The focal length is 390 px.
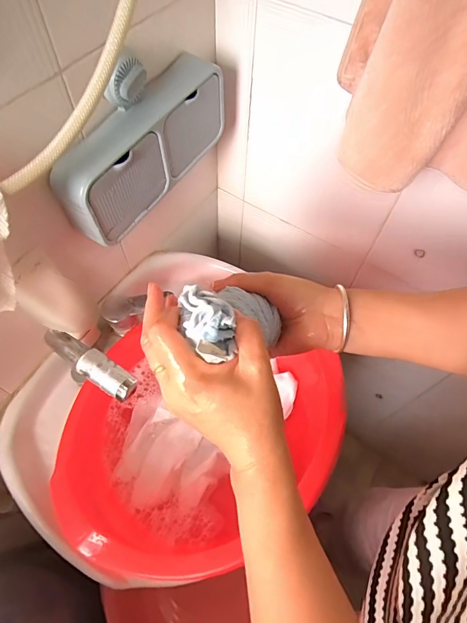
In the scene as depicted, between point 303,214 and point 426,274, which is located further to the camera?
point 303,214

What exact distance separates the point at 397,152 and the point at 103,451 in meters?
0.51

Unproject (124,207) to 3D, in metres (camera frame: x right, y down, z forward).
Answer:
(-0.131, -0.125, 0.467)

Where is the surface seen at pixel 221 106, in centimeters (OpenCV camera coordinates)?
(-1.7, -28.2, 53.6)

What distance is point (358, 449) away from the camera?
1321 millimetres

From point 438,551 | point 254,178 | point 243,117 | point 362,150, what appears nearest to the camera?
point 438,551

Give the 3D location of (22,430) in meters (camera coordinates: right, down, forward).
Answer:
(-0.292, 0.165, 0.539)

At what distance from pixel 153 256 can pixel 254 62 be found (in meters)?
0.32

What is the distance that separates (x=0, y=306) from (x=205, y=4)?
43.8 cm

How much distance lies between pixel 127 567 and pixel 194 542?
0.439 feet

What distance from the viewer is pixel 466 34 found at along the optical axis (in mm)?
313

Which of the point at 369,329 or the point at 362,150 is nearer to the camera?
the point at 369,329

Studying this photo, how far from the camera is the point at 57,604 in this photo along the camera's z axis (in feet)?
1.97

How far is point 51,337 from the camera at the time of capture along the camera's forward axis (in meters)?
0.42

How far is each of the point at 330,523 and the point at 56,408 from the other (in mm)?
909

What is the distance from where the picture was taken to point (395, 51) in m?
0.33

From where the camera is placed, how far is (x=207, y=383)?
10.31 inches

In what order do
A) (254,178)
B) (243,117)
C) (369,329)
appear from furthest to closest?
1. (254,178)
2. (243,117)
3. (369,329)

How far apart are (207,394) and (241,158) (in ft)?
1.70

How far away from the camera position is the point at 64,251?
0.49 m

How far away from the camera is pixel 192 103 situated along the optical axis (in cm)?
47.7

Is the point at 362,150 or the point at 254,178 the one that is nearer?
the point at 362,150

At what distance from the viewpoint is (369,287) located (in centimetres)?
71.3
